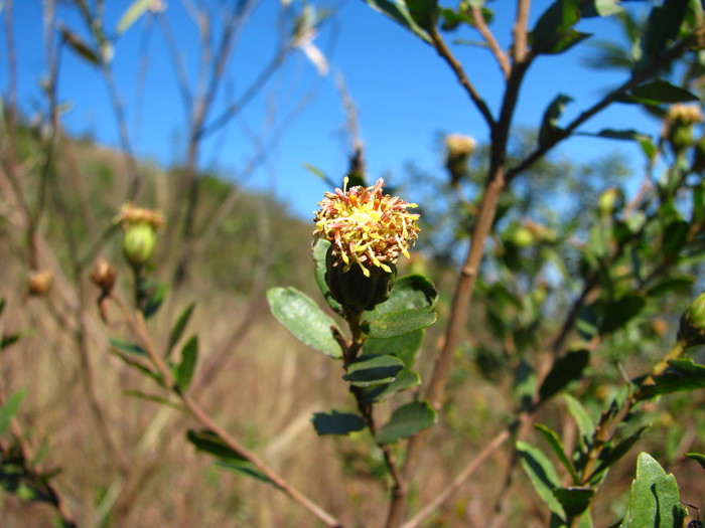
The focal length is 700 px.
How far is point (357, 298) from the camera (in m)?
0.130
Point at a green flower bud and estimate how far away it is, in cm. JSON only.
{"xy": [358, 284], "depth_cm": 12.9}
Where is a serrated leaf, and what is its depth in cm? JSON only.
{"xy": [303, 320], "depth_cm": 14.4}
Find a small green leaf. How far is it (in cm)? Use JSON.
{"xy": [321, 275], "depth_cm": 14.3}
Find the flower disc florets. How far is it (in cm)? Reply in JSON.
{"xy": [366, 226], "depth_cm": 13.1}
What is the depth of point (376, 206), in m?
0.138
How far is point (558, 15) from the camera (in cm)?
16.1
